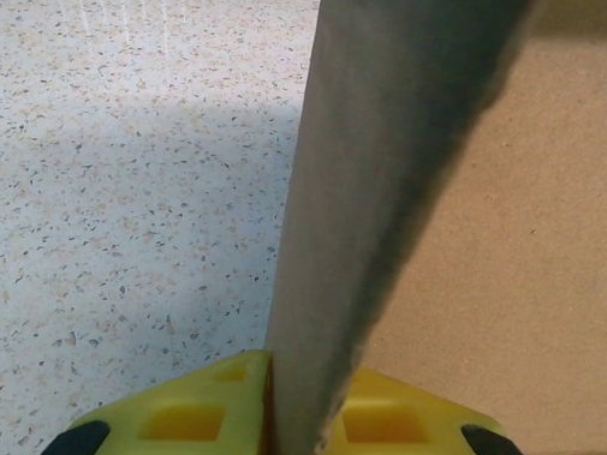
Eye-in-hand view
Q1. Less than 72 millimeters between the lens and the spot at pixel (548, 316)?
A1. no

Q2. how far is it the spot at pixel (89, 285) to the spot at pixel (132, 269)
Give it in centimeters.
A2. around 2.0 centimeters

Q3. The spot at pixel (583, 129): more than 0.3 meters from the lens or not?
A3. no

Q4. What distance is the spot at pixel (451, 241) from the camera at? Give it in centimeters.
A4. around 12.7 centimeters

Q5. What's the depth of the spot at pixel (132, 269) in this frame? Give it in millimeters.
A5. around 216 millimeters

